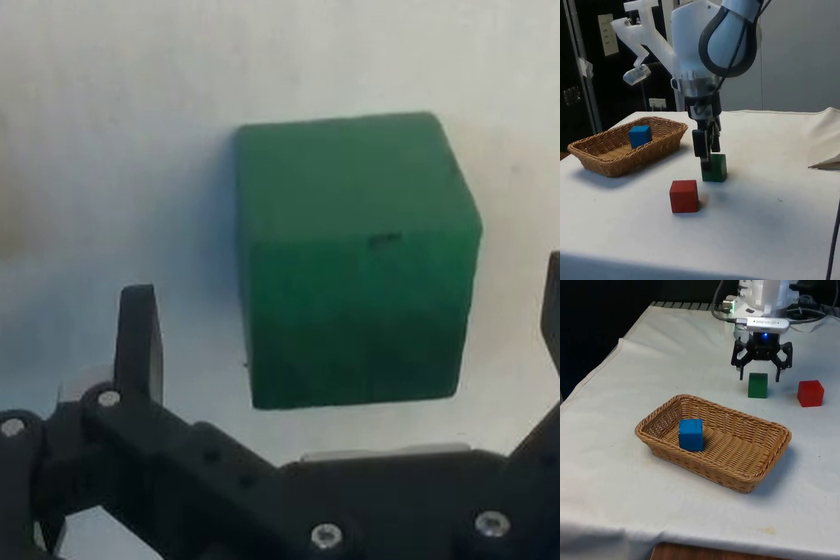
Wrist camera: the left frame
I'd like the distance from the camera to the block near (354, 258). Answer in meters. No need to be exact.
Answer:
0.23 m.
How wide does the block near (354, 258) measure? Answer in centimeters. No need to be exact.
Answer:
5 cm.
